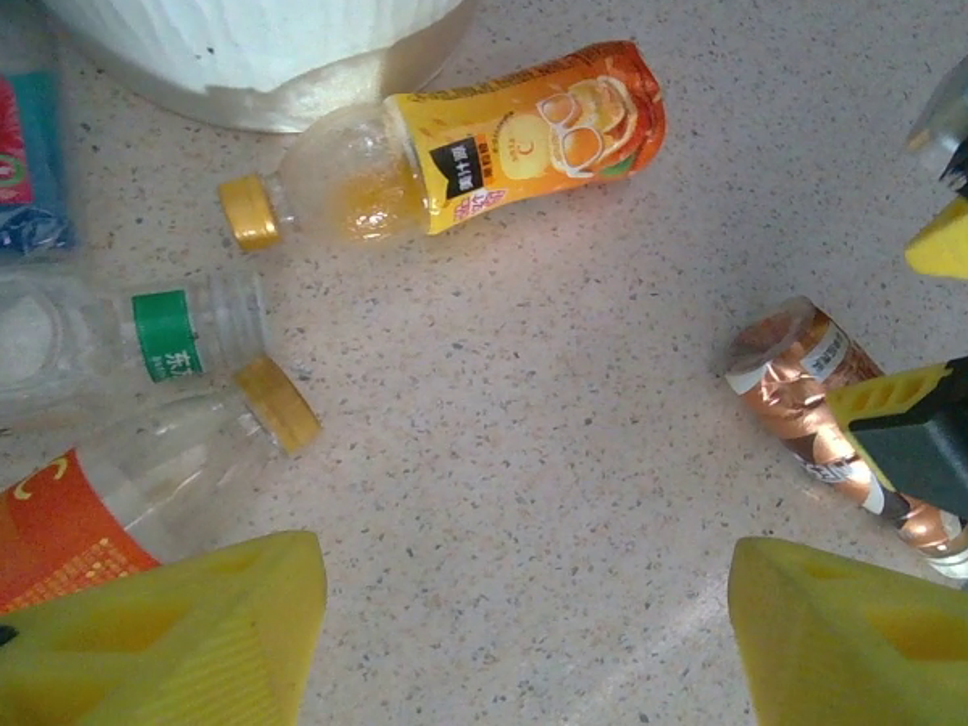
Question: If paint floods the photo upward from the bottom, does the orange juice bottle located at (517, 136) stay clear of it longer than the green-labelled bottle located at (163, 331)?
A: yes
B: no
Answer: A: yes

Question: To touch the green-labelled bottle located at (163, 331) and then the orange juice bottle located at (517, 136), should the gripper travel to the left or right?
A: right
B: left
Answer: A: right

